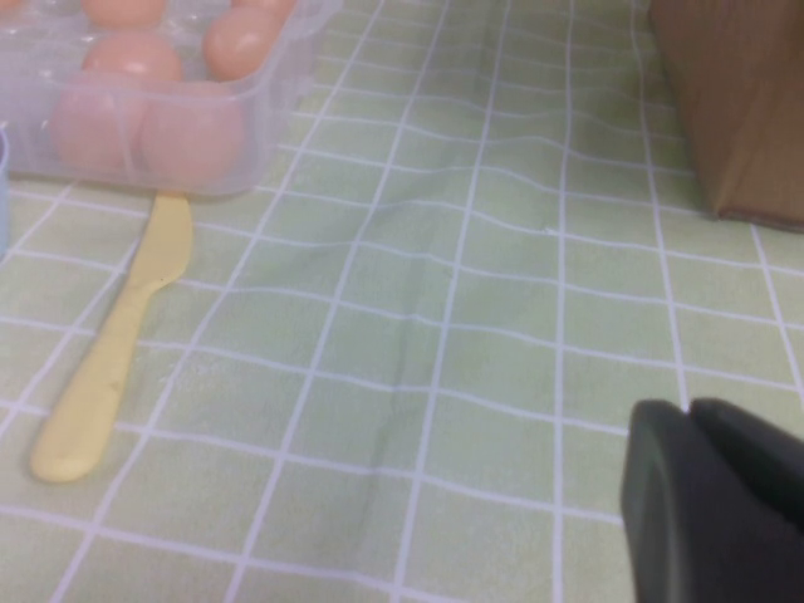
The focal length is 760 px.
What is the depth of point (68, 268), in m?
0.323
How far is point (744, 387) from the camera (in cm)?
28.5
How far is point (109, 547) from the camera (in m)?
0.229
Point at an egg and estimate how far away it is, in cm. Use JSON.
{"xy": [194, 128], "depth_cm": 33.7}
